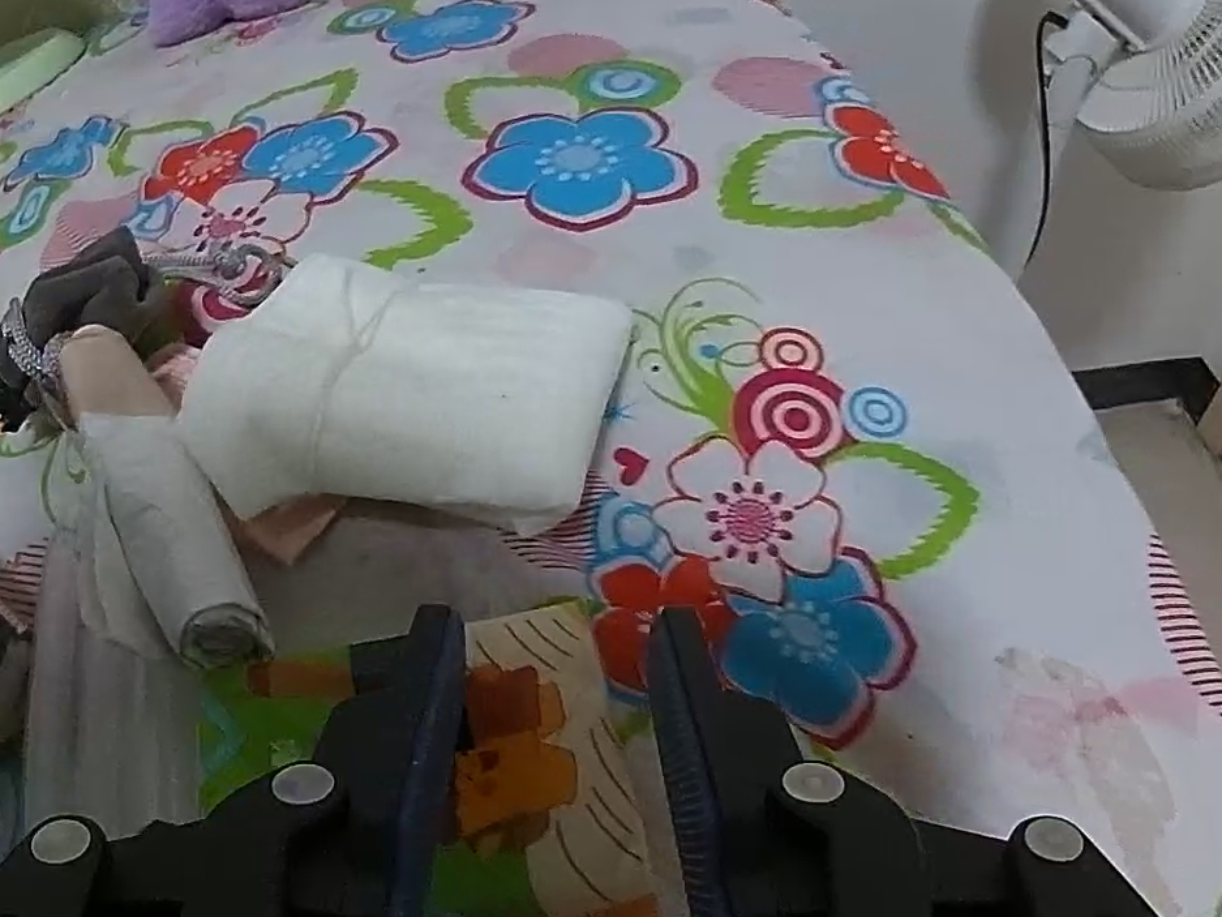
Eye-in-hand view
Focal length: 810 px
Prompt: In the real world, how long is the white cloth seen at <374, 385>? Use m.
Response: 0.089 meters

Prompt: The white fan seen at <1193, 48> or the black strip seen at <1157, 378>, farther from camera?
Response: The black strip

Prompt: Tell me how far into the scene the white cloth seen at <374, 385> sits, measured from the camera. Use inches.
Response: 6.4 inches

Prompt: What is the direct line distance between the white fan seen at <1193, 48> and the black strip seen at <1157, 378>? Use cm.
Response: 81.2 centimeters

